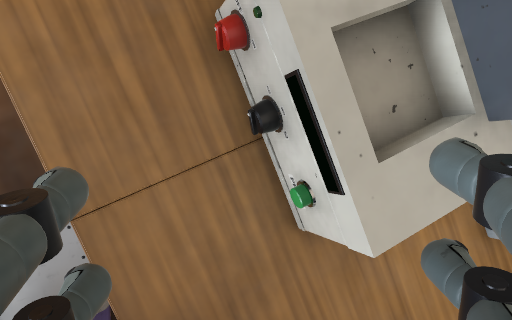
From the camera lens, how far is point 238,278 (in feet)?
1.679

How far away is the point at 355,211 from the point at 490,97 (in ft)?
0.607

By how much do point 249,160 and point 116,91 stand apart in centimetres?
18.2

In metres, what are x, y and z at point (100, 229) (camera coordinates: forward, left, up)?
(0.455, 0.178, -0.080)

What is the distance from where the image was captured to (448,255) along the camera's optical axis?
5.09 inches

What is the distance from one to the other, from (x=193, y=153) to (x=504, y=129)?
357mm

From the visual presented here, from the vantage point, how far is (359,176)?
376mm

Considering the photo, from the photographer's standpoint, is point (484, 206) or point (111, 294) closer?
point (484, 206)

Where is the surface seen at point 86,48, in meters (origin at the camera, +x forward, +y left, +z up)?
(0.449, 0.192, 0.126)

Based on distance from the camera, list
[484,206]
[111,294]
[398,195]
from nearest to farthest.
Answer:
1. [484,206]
2. [398,195]
3. [111,294]

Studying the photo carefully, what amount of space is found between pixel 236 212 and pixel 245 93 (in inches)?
6.06

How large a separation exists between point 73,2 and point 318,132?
0.311 metres

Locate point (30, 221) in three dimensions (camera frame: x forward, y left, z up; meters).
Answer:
(0.097, 0.055, -0.015)

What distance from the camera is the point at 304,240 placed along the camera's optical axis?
544mm

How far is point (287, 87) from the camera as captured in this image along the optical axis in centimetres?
40.1

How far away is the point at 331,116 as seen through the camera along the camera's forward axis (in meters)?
0.365

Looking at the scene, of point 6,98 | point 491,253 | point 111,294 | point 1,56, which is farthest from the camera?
point 6,98

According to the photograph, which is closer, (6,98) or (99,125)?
(99,125)

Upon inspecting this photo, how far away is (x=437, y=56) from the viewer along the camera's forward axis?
1.444ft

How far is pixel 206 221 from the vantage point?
19.57 inches

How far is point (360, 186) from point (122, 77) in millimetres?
295

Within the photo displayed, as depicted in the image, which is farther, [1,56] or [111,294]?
[111,294]

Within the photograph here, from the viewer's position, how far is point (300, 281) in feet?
1.779
